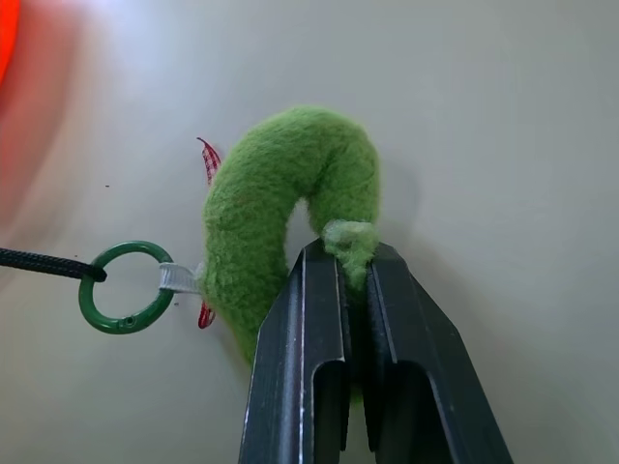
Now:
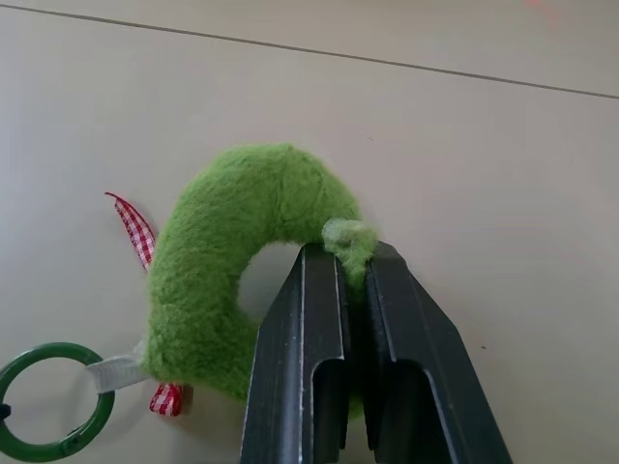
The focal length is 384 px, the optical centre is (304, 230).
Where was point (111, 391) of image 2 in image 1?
moved
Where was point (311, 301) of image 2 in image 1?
on the gripper
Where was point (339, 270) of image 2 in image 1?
on the gripper
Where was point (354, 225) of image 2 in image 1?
moved
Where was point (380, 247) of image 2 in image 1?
on the gripper
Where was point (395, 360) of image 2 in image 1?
on the gripper
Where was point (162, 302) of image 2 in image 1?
moved
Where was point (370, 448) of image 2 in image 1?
on the gripper
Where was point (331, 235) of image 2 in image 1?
moved
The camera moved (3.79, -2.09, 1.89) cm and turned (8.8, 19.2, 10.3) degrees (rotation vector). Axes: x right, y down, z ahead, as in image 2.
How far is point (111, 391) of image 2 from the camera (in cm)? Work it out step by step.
Same point in image 1: it moved, so can't triangulate
Depth by eye ~ 8.7 cm
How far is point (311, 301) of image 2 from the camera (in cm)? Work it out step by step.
Same point in image 1: it moves with the camera, so can't triangulate
Depth by eye ~ 6.7 cm
